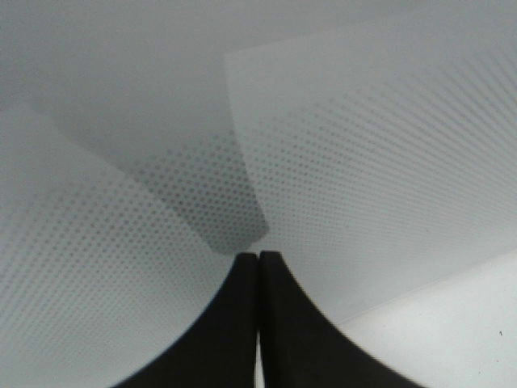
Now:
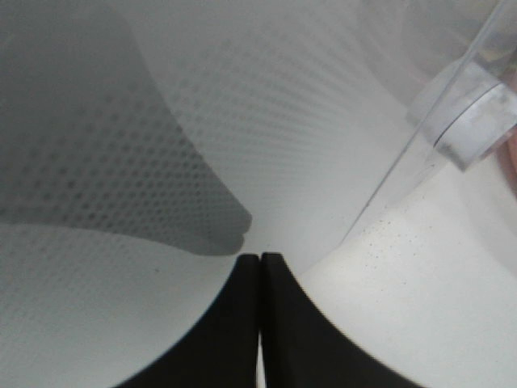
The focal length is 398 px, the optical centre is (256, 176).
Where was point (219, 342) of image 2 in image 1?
on the gripper
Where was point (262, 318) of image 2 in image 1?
on the gripper
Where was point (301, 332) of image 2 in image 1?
on the gripper
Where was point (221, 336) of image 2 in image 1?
on the gripper
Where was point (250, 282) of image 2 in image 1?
on the gripper
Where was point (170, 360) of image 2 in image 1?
on the gripper
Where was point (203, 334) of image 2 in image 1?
on the gripper
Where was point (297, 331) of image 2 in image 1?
on the gripper
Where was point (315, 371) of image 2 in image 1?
on the gripper
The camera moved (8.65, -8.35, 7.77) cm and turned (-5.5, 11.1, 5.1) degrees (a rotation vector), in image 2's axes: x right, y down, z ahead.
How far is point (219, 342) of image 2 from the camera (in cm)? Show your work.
In image 1: it moves with the camera, so can't triangulate
Depth ≈ 7.2 cm
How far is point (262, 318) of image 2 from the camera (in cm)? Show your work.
In image 1: it moves with the camera, so can't triangulate
Depth ≈ 9.7 cm
